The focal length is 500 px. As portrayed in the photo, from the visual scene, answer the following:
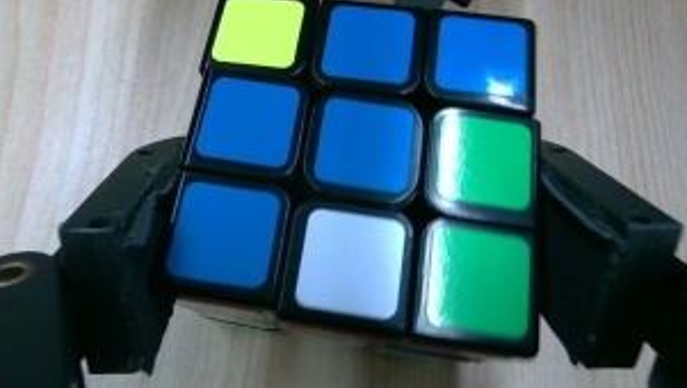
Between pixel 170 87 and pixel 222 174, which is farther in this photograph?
pixel 170 87

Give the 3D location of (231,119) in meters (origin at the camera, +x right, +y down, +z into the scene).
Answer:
(-0.017, -0.012, 0.076)

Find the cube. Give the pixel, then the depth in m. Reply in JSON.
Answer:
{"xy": [364, 176], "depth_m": 0.072}

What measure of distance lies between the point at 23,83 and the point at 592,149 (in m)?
0.17

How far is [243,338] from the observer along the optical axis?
123 millimetres

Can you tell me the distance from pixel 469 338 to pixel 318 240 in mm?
23

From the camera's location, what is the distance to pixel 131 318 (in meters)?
0.07

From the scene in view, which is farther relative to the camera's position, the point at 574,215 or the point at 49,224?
the point at 49,224

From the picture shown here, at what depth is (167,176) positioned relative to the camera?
0.08 meters

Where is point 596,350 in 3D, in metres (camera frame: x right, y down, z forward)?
(0.037, 0.023, 0.074)

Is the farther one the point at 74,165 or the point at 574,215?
the point at 74,165

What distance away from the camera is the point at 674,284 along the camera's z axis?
0.07 meters

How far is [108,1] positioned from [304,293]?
0.450 feet

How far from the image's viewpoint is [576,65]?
0.506 ft

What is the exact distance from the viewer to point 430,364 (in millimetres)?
123

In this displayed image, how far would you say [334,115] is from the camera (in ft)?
0.25

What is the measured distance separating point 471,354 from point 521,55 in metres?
0.05

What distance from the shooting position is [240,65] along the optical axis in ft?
0.26
